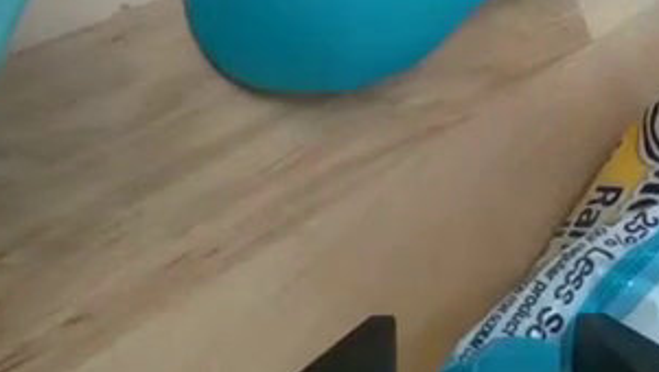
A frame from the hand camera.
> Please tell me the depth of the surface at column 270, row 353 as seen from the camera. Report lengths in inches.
5.2 in.
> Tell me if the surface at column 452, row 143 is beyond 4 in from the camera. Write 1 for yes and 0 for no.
1
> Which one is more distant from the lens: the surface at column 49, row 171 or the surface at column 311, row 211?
The surface at column 311, row 211.
